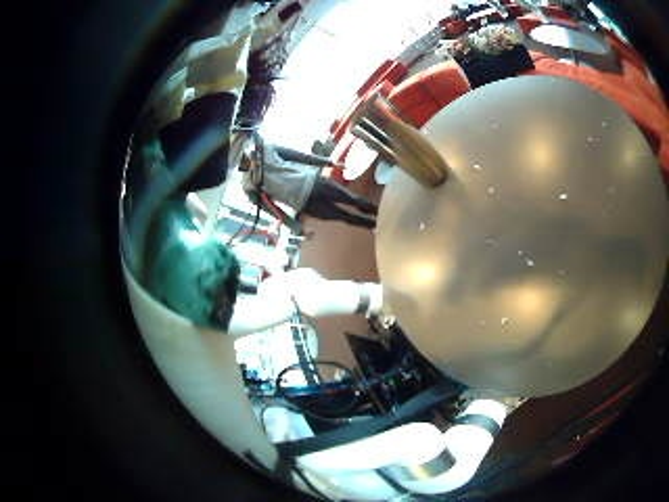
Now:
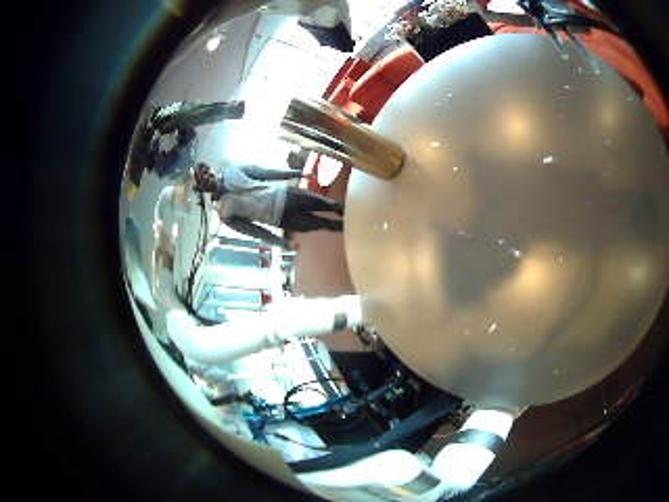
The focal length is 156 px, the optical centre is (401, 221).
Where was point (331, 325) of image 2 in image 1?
[354, 308]
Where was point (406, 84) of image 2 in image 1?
[456, 105]
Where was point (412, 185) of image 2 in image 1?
[450, 197]
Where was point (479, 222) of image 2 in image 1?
[504, 236]
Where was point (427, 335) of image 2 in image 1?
[445, 325]
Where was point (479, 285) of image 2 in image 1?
[497, 285]
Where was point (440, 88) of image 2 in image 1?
[485, 117]
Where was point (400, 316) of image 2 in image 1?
[422, 307]
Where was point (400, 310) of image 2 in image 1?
[423, 302]
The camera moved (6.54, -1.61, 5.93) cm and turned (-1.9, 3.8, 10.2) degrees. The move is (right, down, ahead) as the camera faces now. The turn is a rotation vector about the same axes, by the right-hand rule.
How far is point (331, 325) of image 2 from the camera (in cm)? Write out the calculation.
In image 1: (354, 308)
Lens distortion: too large to triangulate
Estimated depth: about 33.4 cm
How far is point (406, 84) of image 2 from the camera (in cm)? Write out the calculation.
In image 1: (456, 105)
Lens distortion: too large to triangulate
Estimated depth: about 42.6 cm
